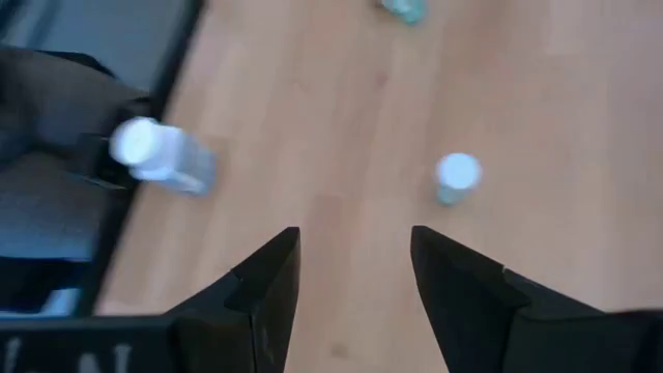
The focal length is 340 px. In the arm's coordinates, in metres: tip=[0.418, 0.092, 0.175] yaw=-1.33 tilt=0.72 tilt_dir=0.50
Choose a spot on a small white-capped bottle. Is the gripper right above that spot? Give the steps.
Small white-capped bottle: at (167, 160)
Spot straight below the gripper: (392, 277)
Error right in the picture ≈ -0.175 m
Error up in the picture ≈ 0.089 m
Picture right, in the arm's axes = (cos(yaw), sin(yaw)) = (cos(-1.33), sin(-1.33)) = (0.238, -0.971)
Picture up, in the arm's axes = (-sin(yaw), cos(yaw)) = (0.971, 0.238)
Move = error right × picture right + error up × picture up = -0.175 × (0.238, -0.971) + 0.089 × (0.971, 0.238) = (0.045, 0.191) m
New position = tip + move = (0.418, 0.092) + (0.045, 0.191) = (0.463, 0.283) m
Distance to move = √(0.045² + 0.191²) = 0.196 m
Lined up (within 0.02 m)? 0.196 ≥ 0.02, so no
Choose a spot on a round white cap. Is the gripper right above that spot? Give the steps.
Round white cap: at (459, 167)
Spot straight below the gripper: (392, 277)
Error right in the picture ≈ 0.053 m
Error up in the picture ≈ 0.067 m
Picture right, in the arm's axes = (cos(yaw), sin(yaw)) = (cos(-1.33), sin(-1.33)) = (0.238, -0.971)
Picture up, in the arm's axes = (-sin(yaw), cos(yaw)) = (0.971, 0.238)
Move = error right × picture right + error up × picture up = 0.053 × (0.238, -0.971) + 0.067 × (0.971, 0.238) = (0.078, -0.036) m
New position = tip + move = (0.418, 0.092) + (0.078, -0.036) = (0.496, 0.056) m
Distance to move = √(0.078² + (-0.036)²) = 0.086 m
Lined up (within 0.02 m)? 0.086 ≥ 0.02, so no
